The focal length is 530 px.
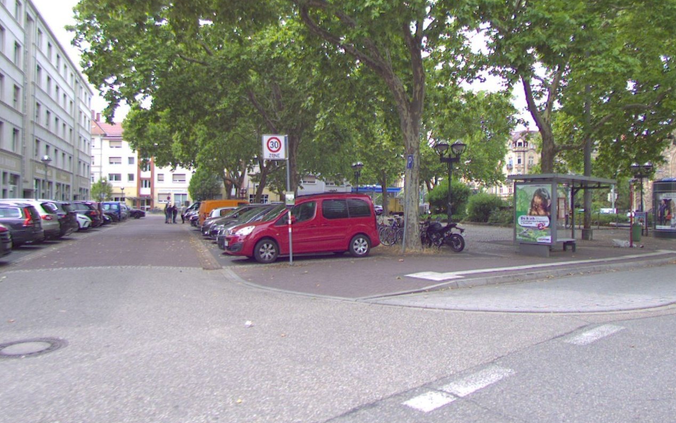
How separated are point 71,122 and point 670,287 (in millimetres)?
60373

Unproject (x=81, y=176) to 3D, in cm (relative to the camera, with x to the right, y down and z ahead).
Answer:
(-3240, -422, 6501)

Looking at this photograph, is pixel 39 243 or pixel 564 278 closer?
pixel 564 278

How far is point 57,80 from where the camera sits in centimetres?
4996

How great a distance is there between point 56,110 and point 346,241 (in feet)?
151

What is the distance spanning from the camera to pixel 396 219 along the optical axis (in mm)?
19721

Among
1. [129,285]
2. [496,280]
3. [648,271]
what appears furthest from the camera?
[648,271]

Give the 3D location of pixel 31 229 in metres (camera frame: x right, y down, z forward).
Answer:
(-10.30, 0.59, 17.24)

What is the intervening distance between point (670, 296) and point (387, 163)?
200 ft

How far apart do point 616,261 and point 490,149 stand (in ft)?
201

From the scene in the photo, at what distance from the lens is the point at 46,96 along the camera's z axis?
149 ft

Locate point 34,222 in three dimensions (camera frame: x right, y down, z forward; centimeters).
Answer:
(-1041, 36, 1762)

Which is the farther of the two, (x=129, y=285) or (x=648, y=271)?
(x=648, y=271)

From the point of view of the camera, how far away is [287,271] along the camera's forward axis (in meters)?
11.5

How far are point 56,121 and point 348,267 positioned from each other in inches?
1918

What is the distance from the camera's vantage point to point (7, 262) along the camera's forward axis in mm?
13375

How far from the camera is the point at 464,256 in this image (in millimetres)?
15085

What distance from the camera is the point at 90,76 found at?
27943mm

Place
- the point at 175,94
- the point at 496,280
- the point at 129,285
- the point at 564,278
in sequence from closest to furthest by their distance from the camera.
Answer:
the point at 129,285 < the point at 496,280 < the point at 564,278 < the point at 175,94

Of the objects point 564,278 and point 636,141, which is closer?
point 564,278

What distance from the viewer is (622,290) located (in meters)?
10.0

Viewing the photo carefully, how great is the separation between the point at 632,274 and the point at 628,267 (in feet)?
7.10

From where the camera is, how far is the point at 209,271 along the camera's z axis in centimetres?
1174
